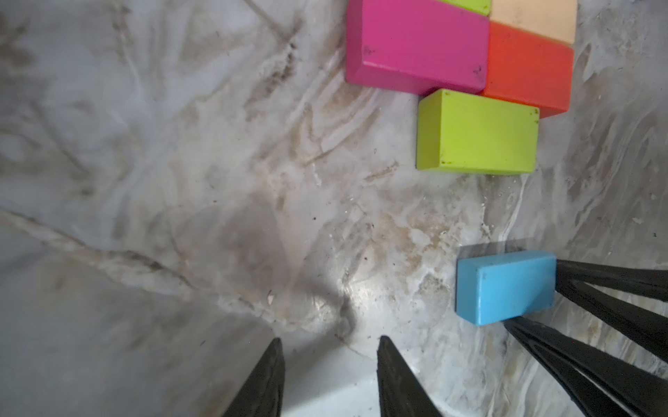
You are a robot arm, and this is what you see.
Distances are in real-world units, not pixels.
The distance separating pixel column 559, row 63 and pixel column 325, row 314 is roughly 16.1cm.
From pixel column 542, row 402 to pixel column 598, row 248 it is 10.9cm.
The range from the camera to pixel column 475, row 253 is 12.8cm.
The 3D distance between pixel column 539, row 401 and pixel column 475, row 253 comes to 12.2cm.
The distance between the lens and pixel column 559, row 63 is 11.6cm.
